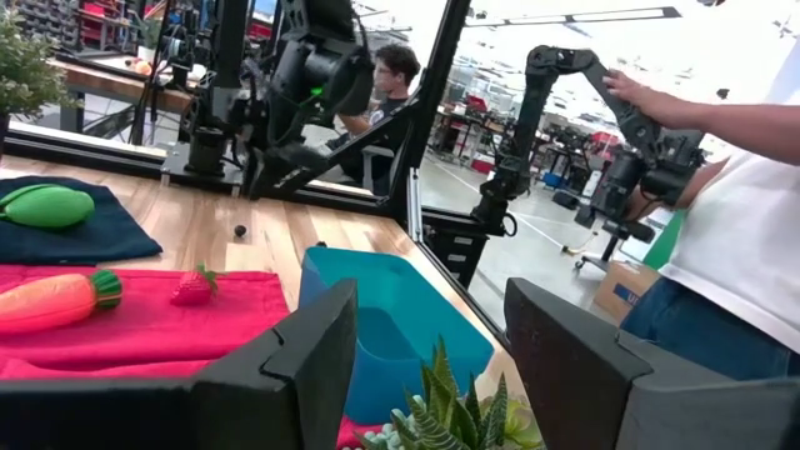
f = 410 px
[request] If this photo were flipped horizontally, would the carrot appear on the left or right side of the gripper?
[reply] right
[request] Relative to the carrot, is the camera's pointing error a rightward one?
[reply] yes
